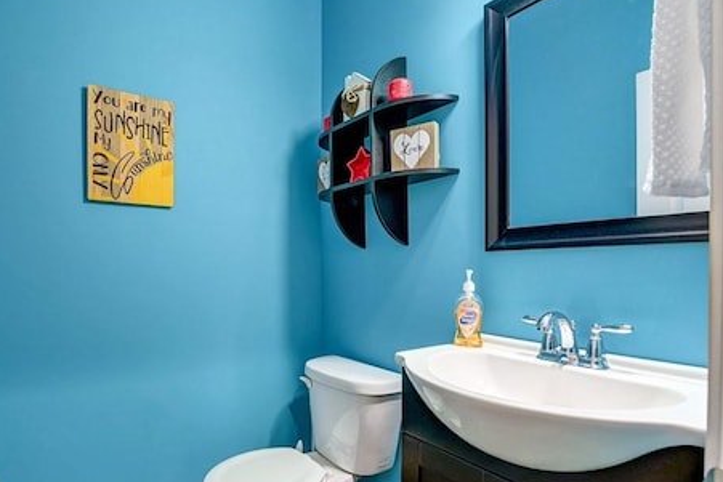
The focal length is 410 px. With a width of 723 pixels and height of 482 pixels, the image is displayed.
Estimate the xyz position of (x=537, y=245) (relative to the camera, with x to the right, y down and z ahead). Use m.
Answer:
(0.45, 0.02, 1.15)

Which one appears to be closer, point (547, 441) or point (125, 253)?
point (547, 441)

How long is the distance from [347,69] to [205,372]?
1397mm

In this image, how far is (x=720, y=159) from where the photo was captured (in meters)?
0.36

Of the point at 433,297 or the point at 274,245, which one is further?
the point at 274,245

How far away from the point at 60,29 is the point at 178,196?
64 centimetres

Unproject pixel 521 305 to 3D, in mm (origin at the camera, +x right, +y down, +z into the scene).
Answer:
(429, 183, 1182)

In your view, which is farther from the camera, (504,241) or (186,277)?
(186,277)

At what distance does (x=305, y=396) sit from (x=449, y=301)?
856 mm

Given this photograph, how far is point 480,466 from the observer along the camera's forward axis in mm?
826

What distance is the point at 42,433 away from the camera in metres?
1.15

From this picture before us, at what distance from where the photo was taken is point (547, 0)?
3.91 feet

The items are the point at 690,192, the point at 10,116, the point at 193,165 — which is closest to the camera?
the point at 690,192

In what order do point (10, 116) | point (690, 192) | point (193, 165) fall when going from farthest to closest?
point (193, 165) > point (10, 116) > point (690, 192)

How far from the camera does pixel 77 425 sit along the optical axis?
47.9 inches

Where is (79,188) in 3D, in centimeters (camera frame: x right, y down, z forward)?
(-96, -18, 127)

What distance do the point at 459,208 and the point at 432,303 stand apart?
1.07 feet

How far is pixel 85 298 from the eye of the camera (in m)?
1.26

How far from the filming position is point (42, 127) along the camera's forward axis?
1.21 meters

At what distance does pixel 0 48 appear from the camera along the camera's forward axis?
1.16m

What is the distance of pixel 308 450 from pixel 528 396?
1.16 meters

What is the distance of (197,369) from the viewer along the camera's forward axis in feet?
4.87

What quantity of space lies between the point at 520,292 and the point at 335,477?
87 cm
